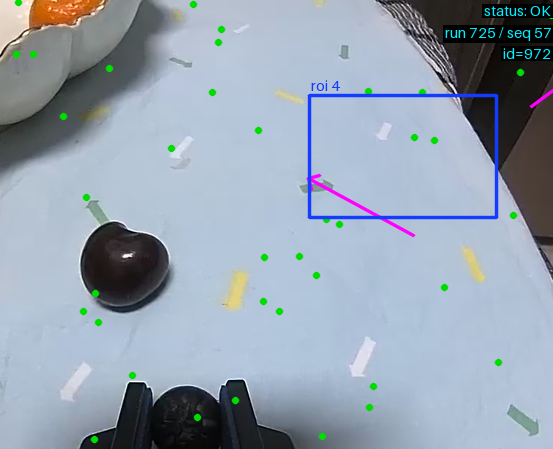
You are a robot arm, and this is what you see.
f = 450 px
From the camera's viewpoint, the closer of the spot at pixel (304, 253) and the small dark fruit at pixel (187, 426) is the small dark fruit at pixel (187, 426).
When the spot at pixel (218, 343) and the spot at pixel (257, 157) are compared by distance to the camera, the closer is the spot at pixel (218, 343).
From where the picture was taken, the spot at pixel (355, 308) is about 6.2 inches away.
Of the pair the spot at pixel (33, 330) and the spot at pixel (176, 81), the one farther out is the spot at pixel (176, 81).
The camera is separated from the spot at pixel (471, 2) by 21.2 inches.
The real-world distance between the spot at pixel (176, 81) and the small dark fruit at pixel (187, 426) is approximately 7.1 inches.
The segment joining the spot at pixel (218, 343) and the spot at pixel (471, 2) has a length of 23.8 inches.
